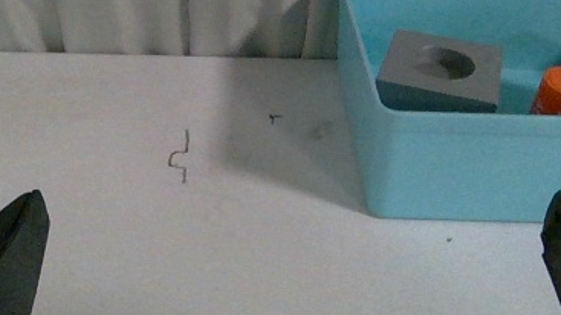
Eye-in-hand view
Depth to the blue box @ (457, 170), please. 423 mm
How far apart are the jaw tips and the round-recess cube @ (441, 72)? 423 mm
How far apart sideways are the gripper tips and the blue box @ (457, 170), and in what direction? 152 mm to the right
